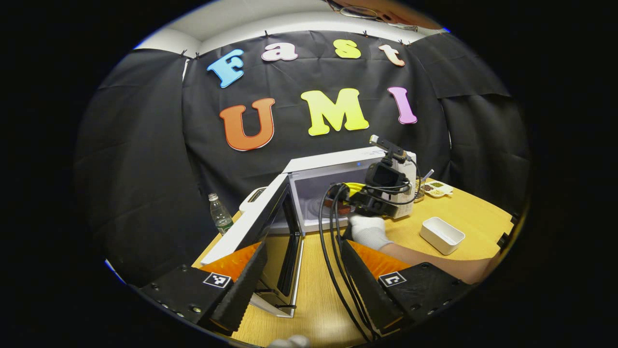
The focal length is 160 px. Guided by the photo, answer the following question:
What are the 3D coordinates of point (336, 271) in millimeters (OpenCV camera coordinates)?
(67, 251, 292)

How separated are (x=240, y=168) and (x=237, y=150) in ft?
0.347

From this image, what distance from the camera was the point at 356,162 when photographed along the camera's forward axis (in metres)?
0.387

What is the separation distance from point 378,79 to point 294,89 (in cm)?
52.4

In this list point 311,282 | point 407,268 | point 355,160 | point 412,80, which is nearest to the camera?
point 407,268

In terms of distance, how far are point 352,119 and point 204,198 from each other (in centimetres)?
93.4

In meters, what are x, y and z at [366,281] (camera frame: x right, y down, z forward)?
(0.039, 0.080, 0.075)

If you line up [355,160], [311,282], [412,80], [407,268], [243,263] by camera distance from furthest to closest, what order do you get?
[412,80] → [355,160] → [311,282] → [243,263] → [407,268]

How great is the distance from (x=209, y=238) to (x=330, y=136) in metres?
0.925

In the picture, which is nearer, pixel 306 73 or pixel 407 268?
pixel 407 268

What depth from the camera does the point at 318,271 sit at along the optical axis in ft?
0.989

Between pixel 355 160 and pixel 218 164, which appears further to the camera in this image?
pixel 218 164

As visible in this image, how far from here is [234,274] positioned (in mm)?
77

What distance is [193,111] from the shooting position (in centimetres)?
59.7

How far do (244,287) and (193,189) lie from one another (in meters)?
0.783

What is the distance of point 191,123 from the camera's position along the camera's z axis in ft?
1.991

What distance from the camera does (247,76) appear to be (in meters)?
0.644

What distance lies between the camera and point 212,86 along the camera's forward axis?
0.610 m

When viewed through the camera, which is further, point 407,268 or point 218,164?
point 218,164

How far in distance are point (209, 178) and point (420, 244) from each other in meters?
0.949

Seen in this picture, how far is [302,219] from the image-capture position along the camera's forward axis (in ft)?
1.454

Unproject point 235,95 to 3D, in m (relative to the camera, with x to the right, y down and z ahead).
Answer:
(-0.387, -0.490, 0.655)

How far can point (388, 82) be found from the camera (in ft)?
2.281
